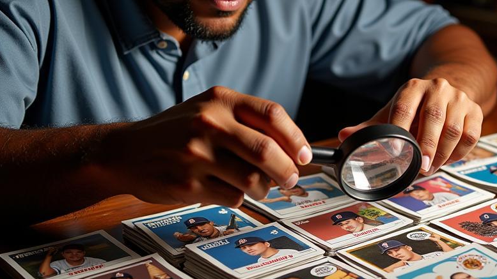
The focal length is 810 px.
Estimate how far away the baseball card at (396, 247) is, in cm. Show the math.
Edge pixels: (337, 254), (469, 243)
Real span ≈ 15.8 cm
Span in pixels = √((469 - 337)² + (254 - 243)²) = 132 px
Depth = focal length × real span / span in pixels = 810 × 15.8 / 132 = 97.0 cm
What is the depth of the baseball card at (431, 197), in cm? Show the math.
Edge pixels: (381, 203), (494, 194)
Real span ≈ 15.8 cm
Span in pixels = √((494 - 381)² + (203 - 194)²) = 113 px
Depth = focal length × real span / span in pixels = 810 × 15.8 / 113 = 113.3 cm
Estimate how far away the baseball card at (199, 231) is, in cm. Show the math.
Edge pixels: (135, 225), (261, 223)
Real span ≈ 16.1 cm
Span in pixels = √((261 - 135)² + (225 - 223)²) = 126 px
Depth = focal length × real span / span in pixels = 810 × 16.1 / 126 = 103.5 cm
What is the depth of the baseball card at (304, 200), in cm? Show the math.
Edge pixels: (243, 203), (351, 200)
Real span ≈ 15.0 cm
Span in pixels = √((351 - 243)² + (203 - 200)²) = 108 px
Depth = focal length × real span / span in pixels = 810 × 15.0 / 108 = 112.5 cm
